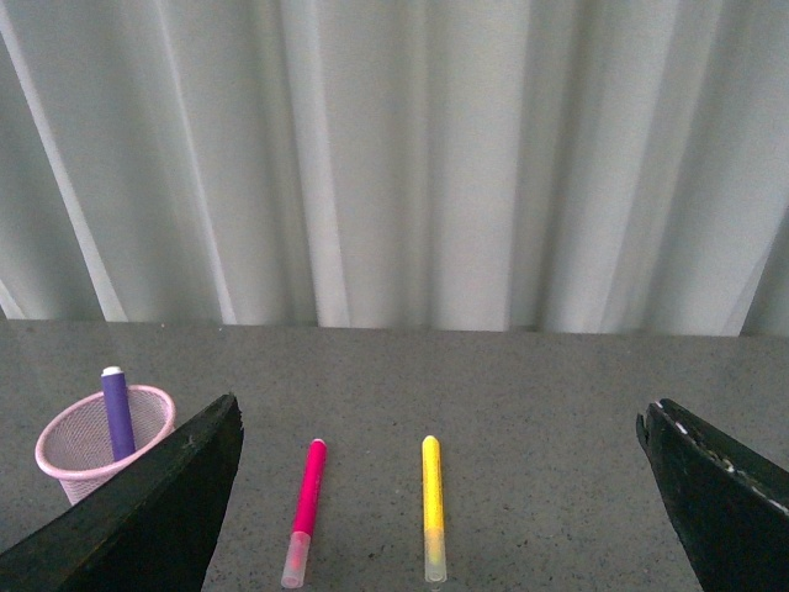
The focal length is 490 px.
Tap the purple pen @ (114,381) on its right side, camera view. Does the purple pen @ (114,381) end up farther or closer, relative to the pink pen @ (316,455)?
Farther

Would moving the pink pen @ (316,455) a bit to the right, as the camera sees it, bring it sideways closer to the purple pen @ (114,381)?
No

